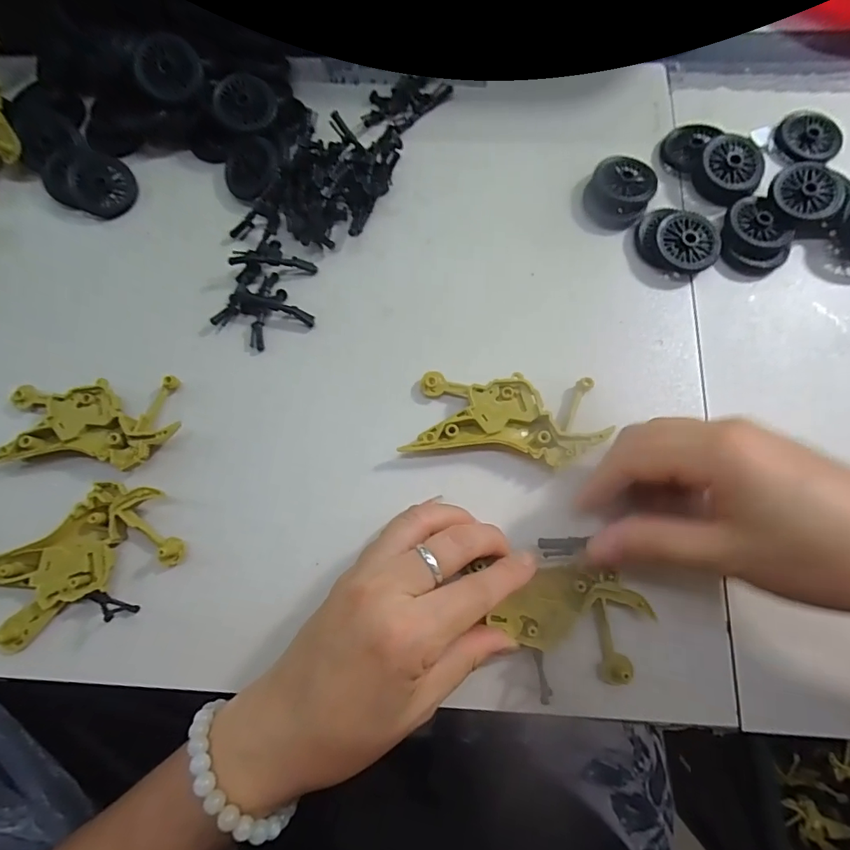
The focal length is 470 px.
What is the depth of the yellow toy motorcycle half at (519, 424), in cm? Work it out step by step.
Edge pixels: (398, 450), (613, 427)
Physical size: about 11.5 cm
Apparent size = sqrt((613 - 398)^2 + (450 - 427)^2) = 216 px
Distance from the camera = focal length * physical size / apparent size = 470 * 11.5 / 216 = 25.0 cm
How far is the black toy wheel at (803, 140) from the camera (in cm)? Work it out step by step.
Edge pixels: (772, 137), (843, 137)
Physical size: about 4.4 cm
Apparent size = 843 - 772 = 71 px
Distance from the camera = focal length * physical size / apparent size = 470 * 4.4 / 71 = 29.1 cm
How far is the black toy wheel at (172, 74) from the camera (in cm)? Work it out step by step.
Edge pixels: (168, 33), (168, 105)
Physical size: about 4.4 cm
Apparent size = 105 - 33 = 72 px
Distance from the camera = focal length * physical size / apparent size = 470 * 4.4 / 72 = 28.7 cm
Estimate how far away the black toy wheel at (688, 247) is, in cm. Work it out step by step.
Edge pixels: (655, 243), (720, 243)
Physical size: about 3.8 cm
Apparent size = 720 - 655 = 65 px
Distance from the camera = focal length * physical size / apparent size = 470 * 3.8 / 65 = 27.5 cm
